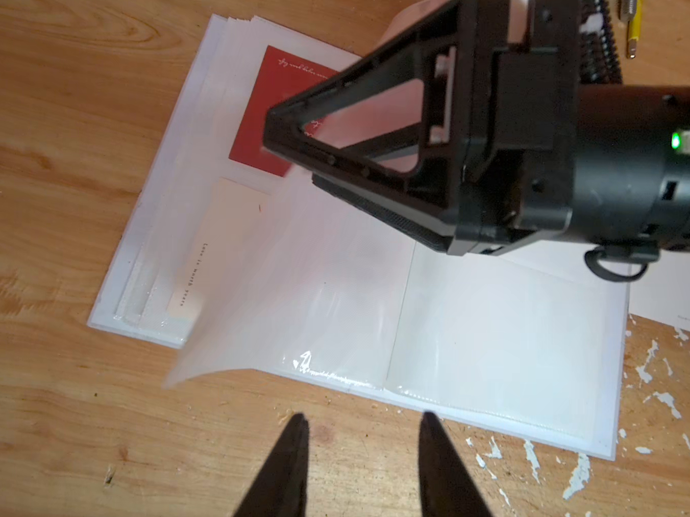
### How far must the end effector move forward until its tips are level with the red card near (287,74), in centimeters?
About 26.0 cm.

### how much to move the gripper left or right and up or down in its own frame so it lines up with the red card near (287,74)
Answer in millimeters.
Move the gripper 61 mm left and 75 mm up.

